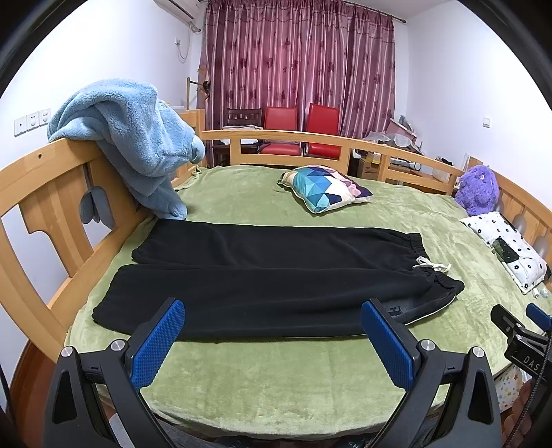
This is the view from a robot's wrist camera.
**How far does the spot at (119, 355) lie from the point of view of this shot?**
59 mm

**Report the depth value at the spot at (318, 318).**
406 mm

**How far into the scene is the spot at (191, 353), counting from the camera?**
332 mm

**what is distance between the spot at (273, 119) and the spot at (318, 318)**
2215 mm

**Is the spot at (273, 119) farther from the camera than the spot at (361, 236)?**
yes

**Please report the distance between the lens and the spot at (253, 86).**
1957 mm

